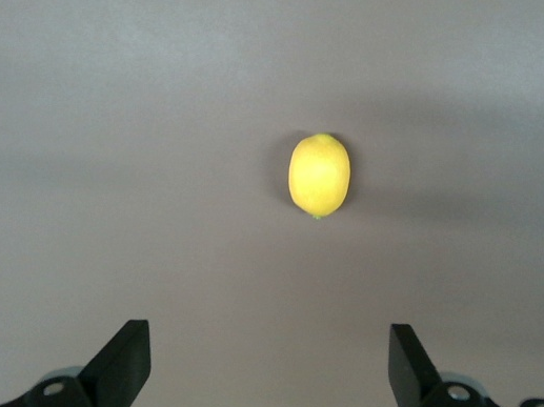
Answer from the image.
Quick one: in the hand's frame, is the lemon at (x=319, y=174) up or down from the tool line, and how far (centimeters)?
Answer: Up: 6 cm
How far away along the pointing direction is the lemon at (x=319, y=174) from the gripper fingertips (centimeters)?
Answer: ~24 cm
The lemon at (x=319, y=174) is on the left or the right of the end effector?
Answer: Right
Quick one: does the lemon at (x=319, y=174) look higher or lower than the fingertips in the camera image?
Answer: Higher
